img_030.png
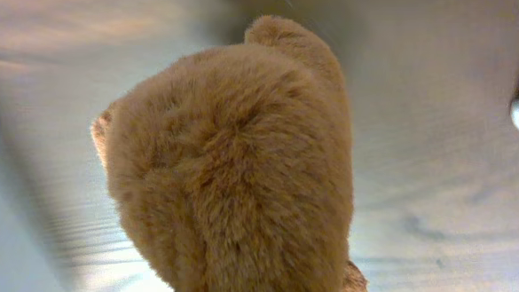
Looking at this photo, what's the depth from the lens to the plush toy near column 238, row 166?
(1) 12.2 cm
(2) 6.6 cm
(2)
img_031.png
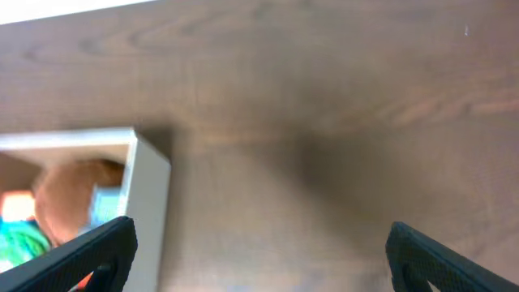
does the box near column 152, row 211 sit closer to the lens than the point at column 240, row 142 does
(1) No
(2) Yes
(2)
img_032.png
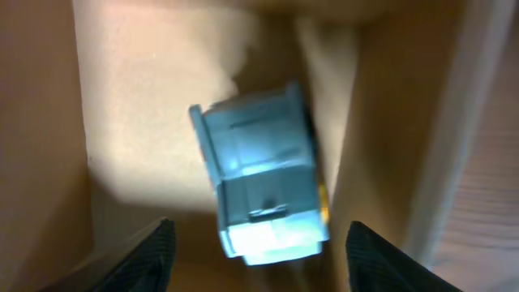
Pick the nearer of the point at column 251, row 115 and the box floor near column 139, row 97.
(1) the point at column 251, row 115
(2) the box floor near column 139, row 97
(1)
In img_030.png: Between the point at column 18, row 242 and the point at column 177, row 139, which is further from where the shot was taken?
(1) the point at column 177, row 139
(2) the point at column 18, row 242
(2)
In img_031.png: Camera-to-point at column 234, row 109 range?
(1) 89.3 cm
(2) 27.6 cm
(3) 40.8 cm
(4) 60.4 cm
(3)
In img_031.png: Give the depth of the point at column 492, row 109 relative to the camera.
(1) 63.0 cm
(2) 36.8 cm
(2)
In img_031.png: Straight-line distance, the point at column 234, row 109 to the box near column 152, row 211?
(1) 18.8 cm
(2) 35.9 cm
(1)
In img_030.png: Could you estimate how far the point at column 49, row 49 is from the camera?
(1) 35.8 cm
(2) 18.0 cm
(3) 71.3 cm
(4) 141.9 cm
(2)
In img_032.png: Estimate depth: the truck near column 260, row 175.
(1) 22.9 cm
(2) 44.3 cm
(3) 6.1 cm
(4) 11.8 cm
(4)
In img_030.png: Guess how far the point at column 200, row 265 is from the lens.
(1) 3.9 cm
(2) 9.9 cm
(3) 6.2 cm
(3)
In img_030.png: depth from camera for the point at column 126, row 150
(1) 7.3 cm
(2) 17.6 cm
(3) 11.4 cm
(1)
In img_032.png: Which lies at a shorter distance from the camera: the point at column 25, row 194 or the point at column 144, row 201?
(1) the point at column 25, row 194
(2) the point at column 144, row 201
(1)
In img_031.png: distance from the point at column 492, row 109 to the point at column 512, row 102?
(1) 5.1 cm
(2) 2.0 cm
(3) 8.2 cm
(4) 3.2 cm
(4)
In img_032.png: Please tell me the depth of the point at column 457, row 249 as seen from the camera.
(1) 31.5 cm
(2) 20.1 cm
(2)
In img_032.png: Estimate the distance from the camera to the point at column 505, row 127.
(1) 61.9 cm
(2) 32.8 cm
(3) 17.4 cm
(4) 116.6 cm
(3)
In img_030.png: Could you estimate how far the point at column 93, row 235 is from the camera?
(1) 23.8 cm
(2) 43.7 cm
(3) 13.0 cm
(1)
